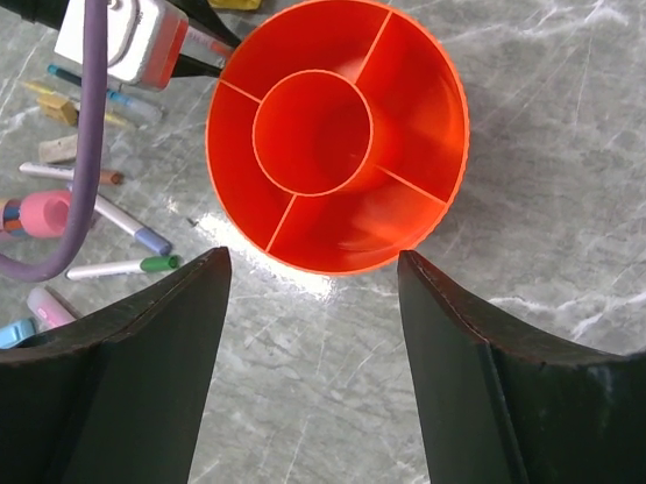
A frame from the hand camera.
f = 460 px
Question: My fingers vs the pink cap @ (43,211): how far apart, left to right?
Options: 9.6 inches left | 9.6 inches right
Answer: 9.6 inches left

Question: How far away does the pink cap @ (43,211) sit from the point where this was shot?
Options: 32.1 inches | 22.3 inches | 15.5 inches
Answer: 15.5 inches

